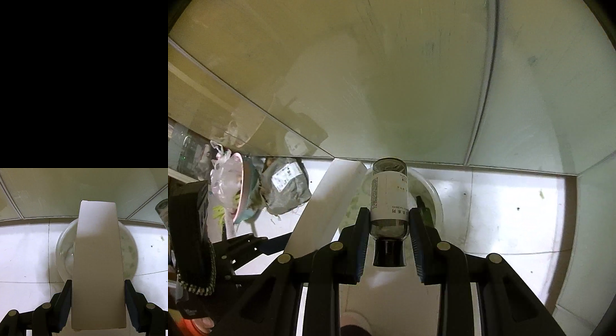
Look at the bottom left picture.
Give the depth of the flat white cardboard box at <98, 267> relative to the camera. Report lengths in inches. 5 inches
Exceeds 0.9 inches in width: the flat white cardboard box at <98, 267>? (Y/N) Y
